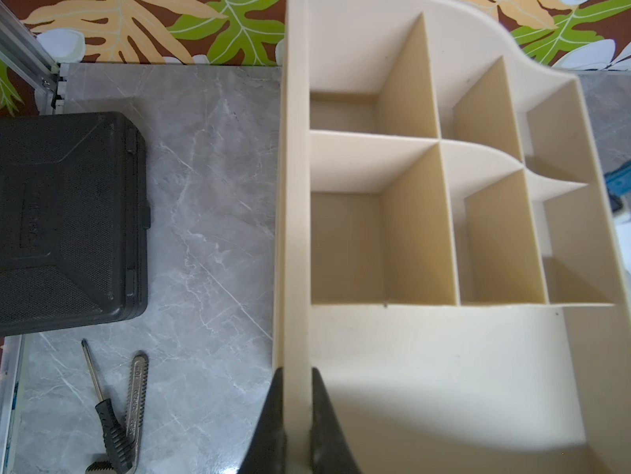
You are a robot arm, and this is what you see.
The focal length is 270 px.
is the screwdriver @ (113,433) on the gripper's right side
Write 1 for yes and 0 for no. 0
State the lateral offset of the black plastic case @ (50,175) with respect to the gripper tips. Round it. Left 11 inches
Determine the axial distance between the fingertips and the screwdriver @ (113,433). Round it. 4 inches
In the camera's picture, would you move the gripper up or down to point at the screwdriver @ (113,433)? Down
Depth to the black plastic case @ (50,175), please. Round it. 12 inches
